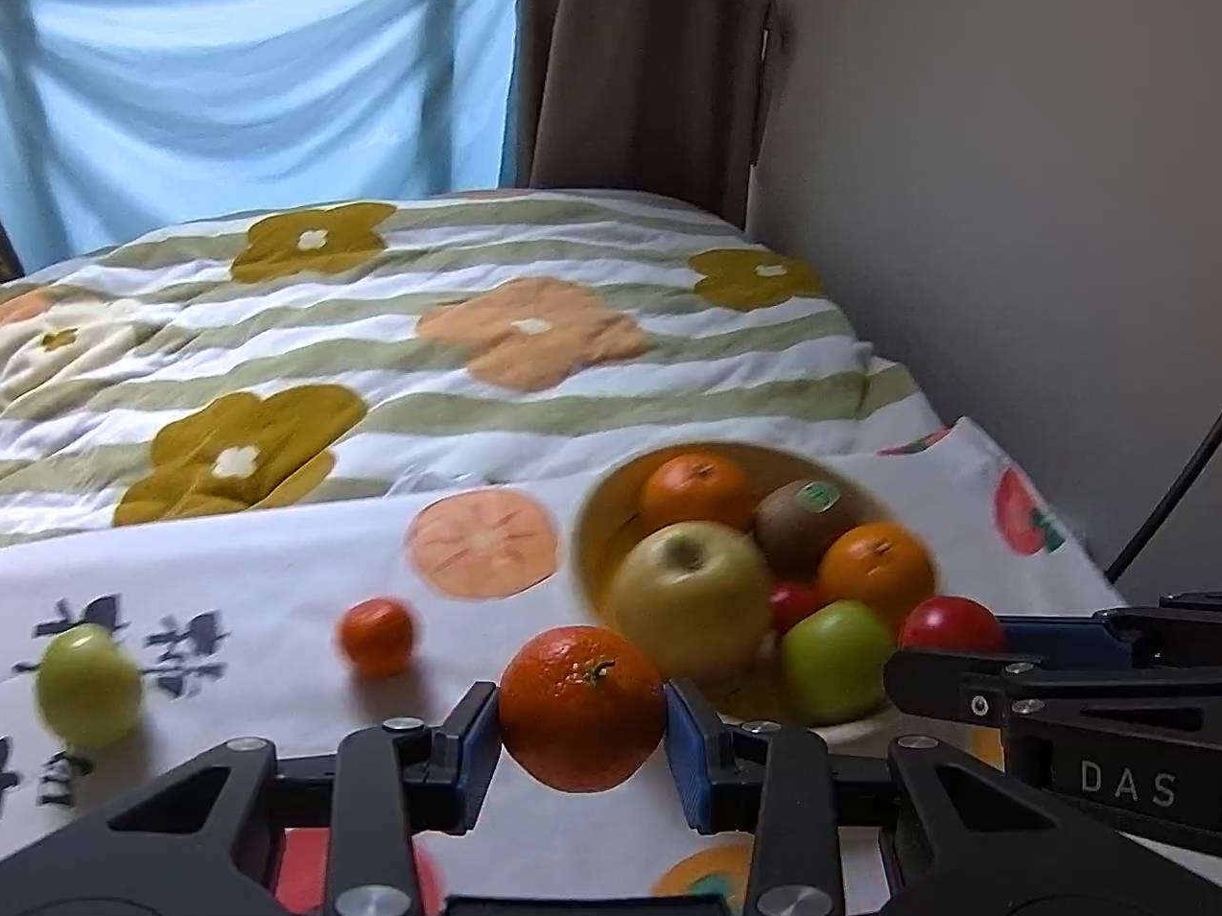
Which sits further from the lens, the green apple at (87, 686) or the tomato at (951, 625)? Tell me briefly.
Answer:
The farther one is the green apple.
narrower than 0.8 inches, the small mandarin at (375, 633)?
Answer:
No.
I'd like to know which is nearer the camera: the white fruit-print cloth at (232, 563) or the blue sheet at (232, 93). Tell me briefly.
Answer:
The white fruit-print cloth is closer.
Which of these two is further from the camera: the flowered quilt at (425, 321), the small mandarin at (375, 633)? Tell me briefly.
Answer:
The farther one is the flowered quilt.
